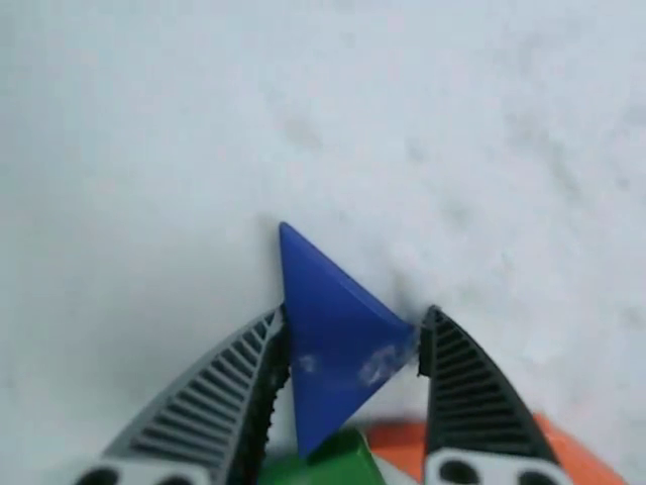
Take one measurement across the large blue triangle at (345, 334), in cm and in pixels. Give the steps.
True size ≈ 3.2 cm
Endpoints: (291, 339), (413, 328)
Size in pixels = sqrt((413 - 291)^2 + (339 - 328)^2) = 122 px
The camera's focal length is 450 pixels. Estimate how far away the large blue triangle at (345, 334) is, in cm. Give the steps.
Distance = focal length * true size / size in pixels = 450 * 3.2 / 122 = 11.8 cm
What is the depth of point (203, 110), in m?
0.108
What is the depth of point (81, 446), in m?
0.139
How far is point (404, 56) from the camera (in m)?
0.103
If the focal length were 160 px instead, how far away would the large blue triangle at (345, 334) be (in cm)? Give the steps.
Distance = focal length * true size / size in pixels = 160 * 3.2 / 122 = 4.2 cm
